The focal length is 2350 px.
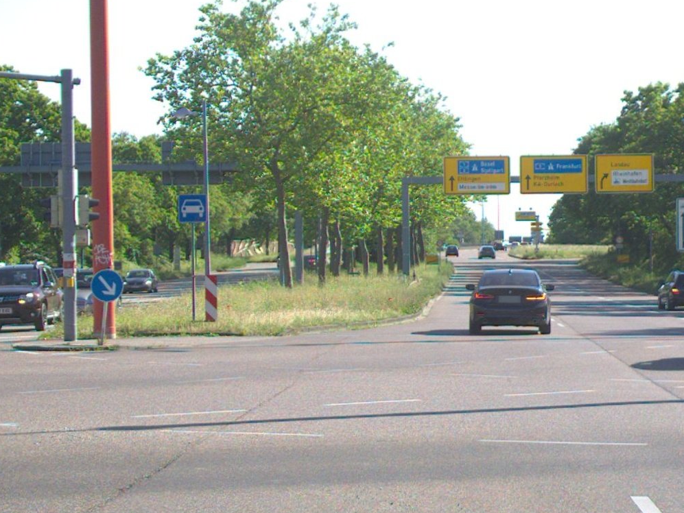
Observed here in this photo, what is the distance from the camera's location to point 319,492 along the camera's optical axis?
1589cm

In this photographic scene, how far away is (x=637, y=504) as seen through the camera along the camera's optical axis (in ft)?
49.6

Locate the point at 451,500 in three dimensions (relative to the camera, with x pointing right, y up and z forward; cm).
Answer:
(72, -159, 1538)

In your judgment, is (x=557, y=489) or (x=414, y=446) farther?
(x=414, y=446)

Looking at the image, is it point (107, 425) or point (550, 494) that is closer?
point (550, 494)

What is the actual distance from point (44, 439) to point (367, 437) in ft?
9.19

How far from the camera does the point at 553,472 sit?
17431 mm

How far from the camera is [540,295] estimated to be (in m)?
50.8

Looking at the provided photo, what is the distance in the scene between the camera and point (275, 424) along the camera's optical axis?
22305 mm

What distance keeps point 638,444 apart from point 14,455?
5.28 meters

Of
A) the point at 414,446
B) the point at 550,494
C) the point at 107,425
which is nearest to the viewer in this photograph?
the point at 550,494

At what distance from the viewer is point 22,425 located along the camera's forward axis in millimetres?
22252

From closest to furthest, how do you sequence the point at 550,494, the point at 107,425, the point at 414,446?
the point at 550,494, the point at 414,446, the point at 107,425

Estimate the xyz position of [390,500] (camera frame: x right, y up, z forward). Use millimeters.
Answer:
(319, -1596, 15475)

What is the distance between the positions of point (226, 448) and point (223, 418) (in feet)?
11.9

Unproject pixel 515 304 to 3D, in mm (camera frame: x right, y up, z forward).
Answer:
(3773, -1040, 51049)

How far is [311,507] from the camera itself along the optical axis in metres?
15.0

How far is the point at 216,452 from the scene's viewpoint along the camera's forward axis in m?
19.0

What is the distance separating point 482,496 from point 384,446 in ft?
13.7

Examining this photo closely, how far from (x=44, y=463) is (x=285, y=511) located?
13.2 feet

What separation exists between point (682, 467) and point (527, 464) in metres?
1.25

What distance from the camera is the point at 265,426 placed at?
22.0 meters
